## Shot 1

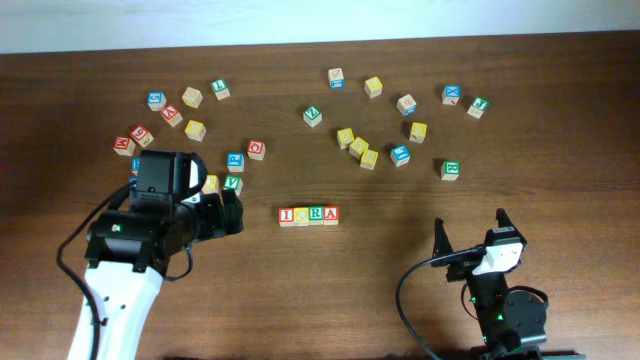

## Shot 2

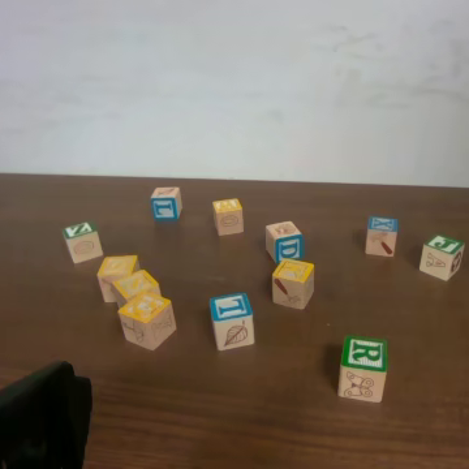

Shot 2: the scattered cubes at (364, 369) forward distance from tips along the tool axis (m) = 0.145
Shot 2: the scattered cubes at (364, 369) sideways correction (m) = right 0.051
